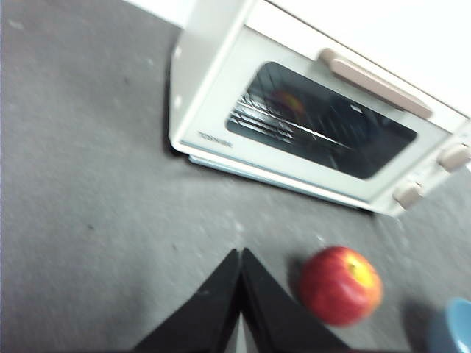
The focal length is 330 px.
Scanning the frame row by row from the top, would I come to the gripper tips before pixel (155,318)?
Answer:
Yes
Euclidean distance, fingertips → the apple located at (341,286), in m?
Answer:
0.215 metres
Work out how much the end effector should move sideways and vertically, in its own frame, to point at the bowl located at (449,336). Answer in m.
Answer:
Right: 0.214 metres / down: 0.205 metres
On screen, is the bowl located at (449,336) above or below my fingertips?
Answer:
Below
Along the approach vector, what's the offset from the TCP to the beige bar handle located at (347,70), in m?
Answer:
0.201 metres
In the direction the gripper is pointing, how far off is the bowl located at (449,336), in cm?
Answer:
16.1 centimetres
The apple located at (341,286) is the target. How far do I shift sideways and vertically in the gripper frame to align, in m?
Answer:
Right: 0.090 metres / down: 0.129 metres
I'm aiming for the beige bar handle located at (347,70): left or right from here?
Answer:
Right
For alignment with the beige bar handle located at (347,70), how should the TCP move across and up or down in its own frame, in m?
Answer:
Right: 0.092 metres / up: 0.056 metres
